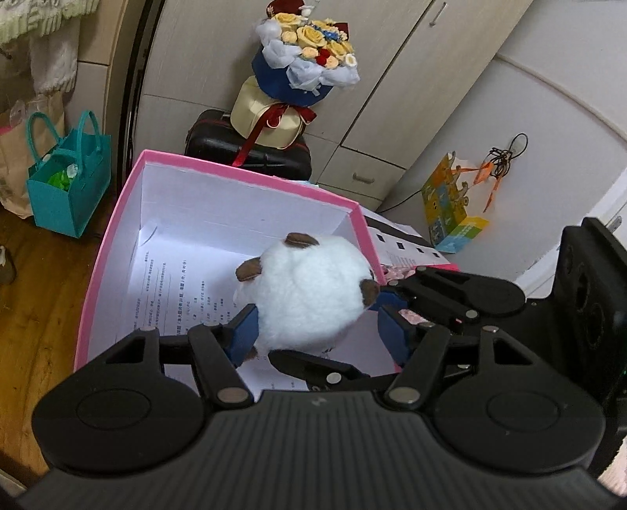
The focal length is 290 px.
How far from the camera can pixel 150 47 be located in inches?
23.56

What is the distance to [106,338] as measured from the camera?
0.146 m

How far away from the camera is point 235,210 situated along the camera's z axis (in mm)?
264

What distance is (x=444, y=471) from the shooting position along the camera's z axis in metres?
0.035

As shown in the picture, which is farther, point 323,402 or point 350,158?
point 350,158

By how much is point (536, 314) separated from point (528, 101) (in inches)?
37.30

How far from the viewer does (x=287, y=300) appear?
0.474ft

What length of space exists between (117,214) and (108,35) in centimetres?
94.2

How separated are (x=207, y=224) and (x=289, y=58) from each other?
1.364 feet

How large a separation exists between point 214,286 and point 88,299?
16.1cm

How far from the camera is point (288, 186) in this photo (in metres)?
0.254

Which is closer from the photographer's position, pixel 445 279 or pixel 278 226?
pixel 445 279

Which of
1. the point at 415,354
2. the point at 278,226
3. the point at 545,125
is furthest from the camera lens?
the point at 545,125

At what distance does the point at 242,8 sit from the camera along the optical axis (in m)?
0.582

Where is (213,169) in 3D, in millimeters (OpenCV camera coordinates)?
(-85, -60, 227)

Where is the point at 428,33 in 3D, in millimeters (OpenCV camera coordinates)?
(359, -672, 712)

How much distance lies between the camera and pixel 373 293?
0.153 metres

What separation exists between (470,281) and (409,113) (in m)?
0.958

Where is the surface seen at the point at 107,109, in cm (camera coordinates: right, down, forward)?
(-76.2, -48.3, 78.0)

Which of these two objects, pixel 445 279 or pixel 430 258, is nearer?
pixel 445 279

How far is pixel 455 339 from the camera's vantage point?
0.307 feet

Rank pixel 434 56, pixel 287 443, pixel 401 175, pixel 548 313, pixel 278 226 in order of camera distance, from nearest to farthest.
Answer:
pixel 287 443
pixel 548 313
pixel 278 226
pixel 434 56
pixel 401 175

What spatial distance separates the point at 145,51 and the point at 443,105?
1.056m
